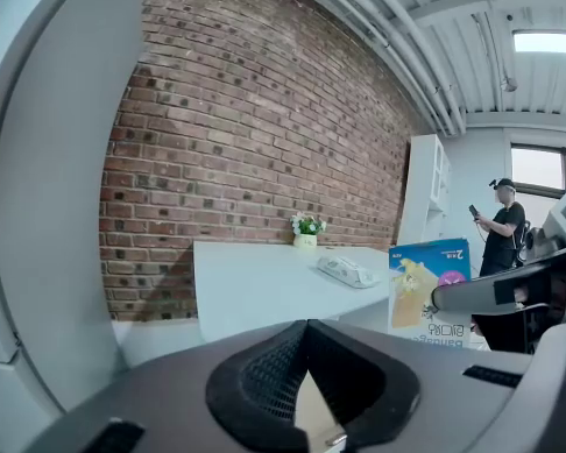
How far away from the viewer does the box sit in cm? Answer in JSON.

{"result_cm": 13.8}

